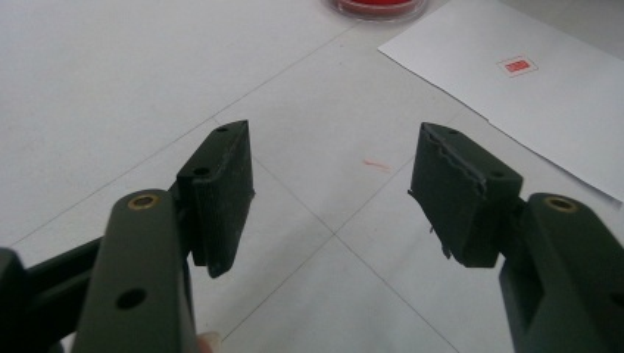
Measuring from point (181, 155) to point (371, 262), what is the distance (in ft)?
0.343

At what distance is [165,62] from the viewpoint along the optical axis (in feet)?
0.634

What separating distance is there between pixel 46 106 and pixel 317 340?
0.187 metres

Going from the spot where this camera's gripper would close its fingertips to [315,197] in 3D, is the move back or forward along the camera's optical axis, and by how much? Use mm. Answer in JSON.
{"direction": "forward", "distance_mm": 40}

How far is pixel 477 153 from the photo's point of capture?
8.8 centimetres

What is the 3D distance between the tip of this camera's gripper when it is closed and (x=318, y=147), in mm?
55

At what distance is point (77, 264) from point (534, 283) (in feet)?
0.316

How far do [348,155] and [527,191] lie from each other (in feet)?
0.284

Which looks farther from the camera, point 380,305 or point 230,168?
point 380,305

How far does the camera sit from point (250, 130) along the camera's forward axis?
16.8 cm

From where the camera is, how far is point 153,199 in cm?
7.2

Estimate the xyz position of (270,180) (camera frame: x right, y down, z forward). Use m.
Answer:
(-0.020, 0.002, 0.153)

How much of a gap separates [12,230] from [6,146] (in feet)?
0.167

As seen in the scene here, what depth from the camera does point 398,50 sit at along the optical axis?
0.201 m

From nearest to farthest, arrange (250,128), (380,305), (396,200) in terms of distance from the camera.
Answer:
(380,305)
(396,200)
(250,128)

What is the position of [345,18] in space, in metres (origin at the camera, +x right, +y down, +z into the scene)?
(0.023, -0.108, 0.218)

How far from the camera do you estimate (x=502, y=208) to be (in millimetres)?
78

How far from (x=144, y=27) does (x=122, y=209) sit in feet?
0.627

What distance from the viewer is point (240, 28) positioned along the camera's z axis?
0.211 m

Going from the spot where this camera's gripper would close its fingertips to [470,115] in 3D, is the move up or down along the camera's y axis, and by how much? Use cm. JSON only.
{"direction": "up", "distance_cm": 2.9}

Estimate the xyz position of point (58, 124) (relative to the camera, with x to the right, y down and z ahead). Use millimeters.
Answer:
(-135, -28, 168)

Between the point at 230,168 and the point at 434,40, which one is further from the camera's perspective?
the point at 434,40

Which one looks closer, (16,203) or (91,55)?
(16,203)

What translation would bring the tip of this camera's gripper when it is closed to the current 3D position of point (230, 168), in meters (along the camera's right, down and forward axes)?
(-0.026, 0.002, -0.025)

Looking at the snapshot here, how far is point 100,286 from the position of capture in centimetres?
5.0

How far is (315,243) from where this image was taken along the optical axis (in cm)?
13.7

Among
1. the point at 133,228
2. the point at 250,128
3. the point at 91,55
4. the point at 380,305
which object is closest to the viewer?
the point at 133,228
